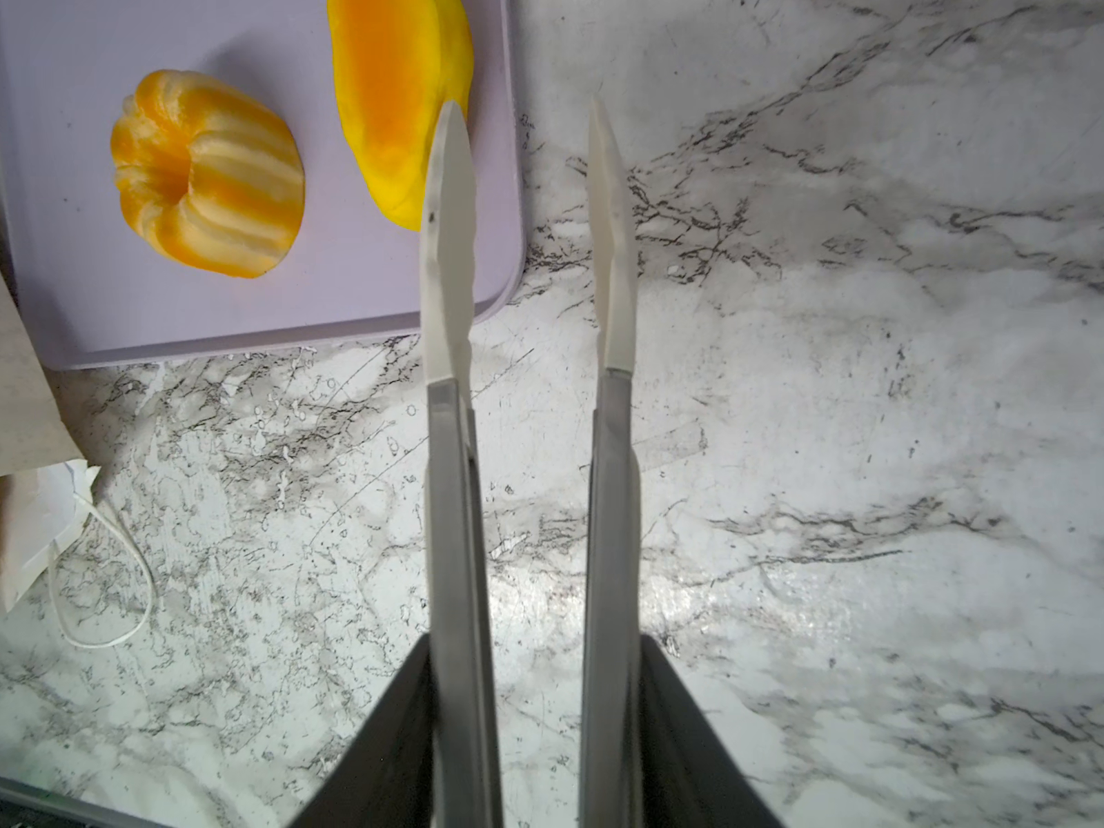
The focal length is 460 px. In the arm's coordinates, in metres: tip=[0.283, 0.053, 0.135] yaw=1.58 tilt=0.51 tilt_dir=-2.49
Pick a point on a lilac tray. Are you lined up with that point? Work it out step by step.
Lilac tray: pixel (116, 306)
Where the gripper would land: (535, 662)
Offset right in the image ≈ -0.340 m
Offset up in the image ≈ 0.096 m
Image right, in the arm's axes = (cos(yaw), sin(yaw)) = (cos(1.58), sin(1.58)) = (-0.009, 1.000)
Image up, in the arm's axes = (-sin(yaw), cos(yaw)) = (-1.000, -0.009)
Move = offset right · image right + offset up · image up = -0.340 · (-0.009, 1.000) + 0.096 · (-1.000, -0.009) = (-0.093, -0.341) m
Target = tip + move = (0.283, 0.053) + (-0.093, -0.341) = (0.190, -0.288) m
Distance to move = √((-0.093)² + (-0.341)²) = 0.353 m
Lined up (within 0.02 m)? 0.353 ≥ 0.02, so no
